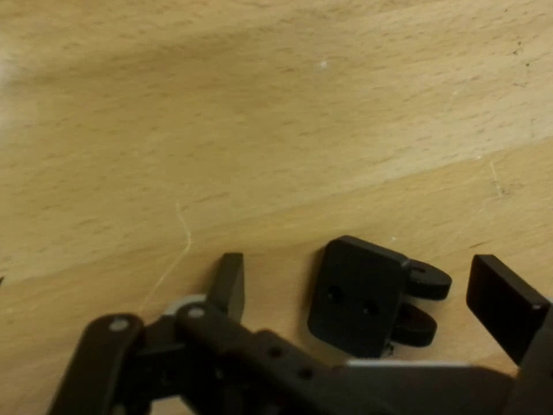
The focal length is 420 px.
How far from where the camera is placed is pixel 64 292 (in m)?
0.144

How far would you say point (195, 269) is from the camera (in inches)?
6.01

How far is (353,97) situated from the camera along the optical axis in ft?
0.490

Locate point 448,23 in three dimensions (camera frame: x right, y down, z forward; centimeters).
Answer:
(6.1, -6.5, 15.0)

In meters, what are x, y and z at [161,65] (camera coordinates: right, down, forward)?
(-0.036, -0.044, 0.132)

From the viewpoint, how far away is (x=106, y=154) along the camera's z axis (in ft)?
0.444

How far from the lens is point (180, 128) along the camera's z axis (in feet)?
0.455

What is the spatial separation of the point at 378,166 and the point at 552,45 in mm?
82

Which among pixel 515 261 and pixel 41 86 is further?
pixel 515 261

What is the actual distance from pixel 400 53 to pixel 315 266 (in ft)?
0.274

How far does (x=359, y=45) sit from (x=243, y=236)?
3.06 inches

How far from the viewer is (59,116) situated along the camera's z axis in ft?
0.425

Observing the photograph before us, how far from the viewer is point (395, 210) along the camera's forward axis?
0.165 m

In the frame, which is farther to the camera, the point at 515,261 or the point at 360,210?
the point at 515,261

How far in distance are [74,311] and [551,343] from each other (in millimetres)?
141

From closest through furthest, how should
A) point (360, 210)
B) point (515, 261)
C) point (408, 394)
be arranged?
point (408, 394)
point (360, 210)
point (515, 261)

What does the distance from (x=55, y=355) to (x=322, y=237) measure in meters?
0.105

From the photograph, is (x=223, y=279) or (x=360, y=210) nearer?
(x=223, y=279)

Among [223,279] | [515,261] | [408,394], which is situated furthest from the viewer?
[515,261]

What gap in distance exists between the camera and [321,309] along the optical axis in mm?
157

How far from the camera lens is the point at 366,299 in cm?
14.8

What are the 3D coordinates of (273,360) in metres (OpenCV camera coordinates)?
(-0.001, 0.031, 0.085)
